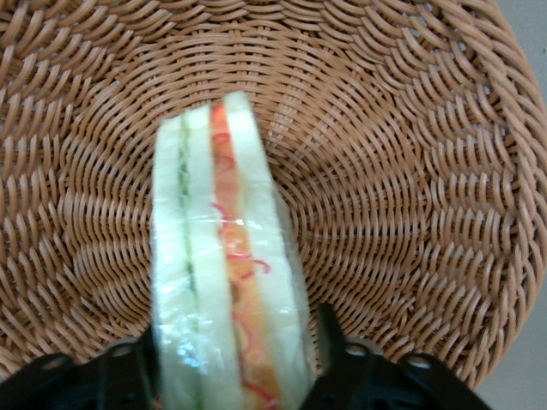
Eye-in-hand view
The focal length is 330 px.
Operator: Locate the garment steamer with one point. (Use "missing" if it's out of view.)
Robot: missing
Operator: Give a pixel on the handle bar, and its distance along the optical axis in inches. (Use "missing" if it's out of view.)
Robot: missing
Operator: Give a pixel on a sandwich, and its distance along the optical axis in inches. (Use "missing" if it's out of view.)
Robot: x=227, y=281, 4.9 in
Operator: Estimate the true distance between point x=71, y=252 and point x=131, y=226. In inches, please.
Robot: 1.6 in
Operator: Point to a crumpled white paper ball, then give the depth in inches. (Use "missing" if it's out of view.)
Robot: missing
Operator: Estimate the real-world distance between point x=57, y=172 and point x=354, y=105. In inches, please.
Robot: 6.8 in
